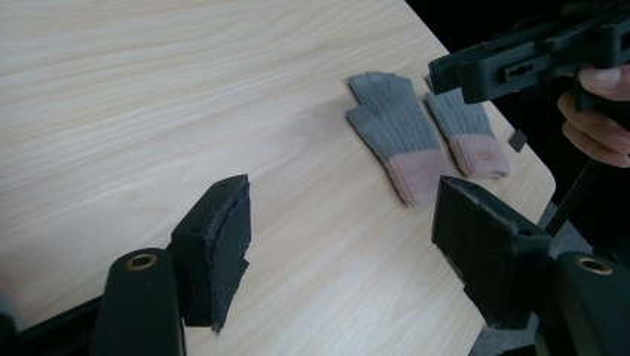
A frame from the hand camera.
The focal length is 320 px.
Okay, how far behind the point at (505, 244) does the point at (183, 147) sit?
Around 6.8 in, I think.
The point at (198, 152) — depth?
9.7 in or so.
Could you estimate how far the point at (428, 254) is from the camera?
About 11.8 in from the camera.
Which is the more distant of the point at (128, 52) and the point at (416, 214)?
Looks like the point at (416, 214).
Could you estimate how far the point at (471, 218) is from the camera?
Roughly 3.2 in from the viewpoint.
Now find how far the point at (183, 147) is from the point at (128, 52).
Around 3.7 in.
